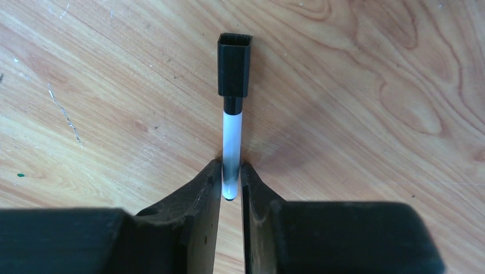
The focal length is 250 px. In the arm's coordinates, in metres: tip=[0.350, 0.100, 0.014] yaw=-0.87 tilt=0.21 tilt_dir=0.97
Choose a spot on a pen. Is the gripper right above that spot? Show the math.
Pen: pixel (231, 145)
Where the gripper would land: (230, 165)
Offset right in the image ≈ 0.002 m
Offset up in the image ≈ 0.021 m
Image right, in the arm's axes = (cos(yaw), sin(yaw)) = (cos(-0.87), sin(-0.87)) = (0.645, -0.764)
Image up, in the arm's axes = (-sin(yaw), cos(yaw)) = (0.764, 0.645)
Move = offset right × image right + offset up × image up = 0.002 × (0.645, -0.764) + 0.021 × (0.764, 0.645) = (0.017, 0.012) m
New position = tip + move = (0.350, 0.100) + (0.017, 0.012) = (0.367, 0.112) m
Length of the move = √(0.017² + 0.012²) = 0.021 m
Lined up (within 0.02 m)? 0.021 ≥ 0.02, so no
